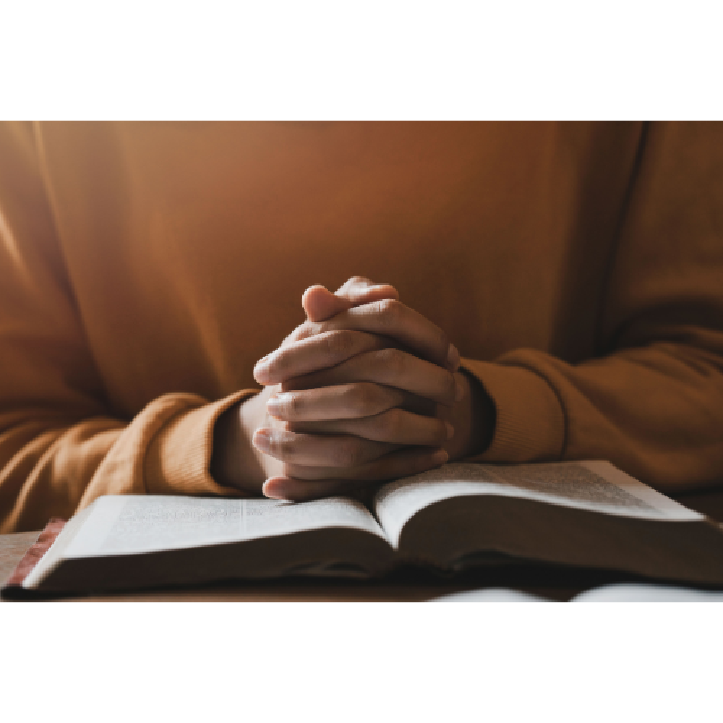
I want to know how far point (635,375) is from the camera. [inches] 22.9 inches
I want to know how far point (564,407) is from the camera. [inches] 21.1 inches
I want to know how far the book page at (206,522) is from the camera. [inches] 16.2 inches
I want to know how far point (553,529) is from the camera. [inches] 15.5 inches
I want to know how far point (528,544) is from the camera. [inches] 15.2 inches
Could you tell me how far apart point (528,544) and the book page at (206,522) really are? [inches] 5.8 inches
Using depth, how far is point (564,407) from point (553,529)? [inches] 6.1 inches
